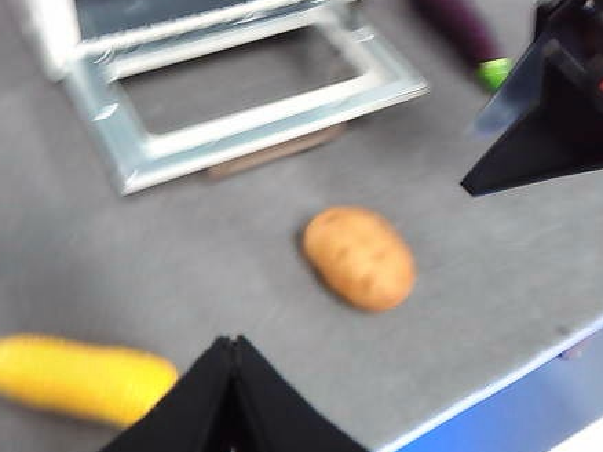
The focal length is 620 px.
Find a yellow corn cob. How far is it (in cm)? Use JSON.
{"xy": [112, 385], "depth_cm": 39.3}
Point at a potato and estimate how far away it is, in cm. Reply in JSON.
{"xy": [353, 247], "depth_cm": 47.2}
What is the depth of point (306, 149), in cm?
56.9
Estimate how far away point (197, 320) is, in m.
0.469
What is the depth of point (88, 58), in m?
0.564
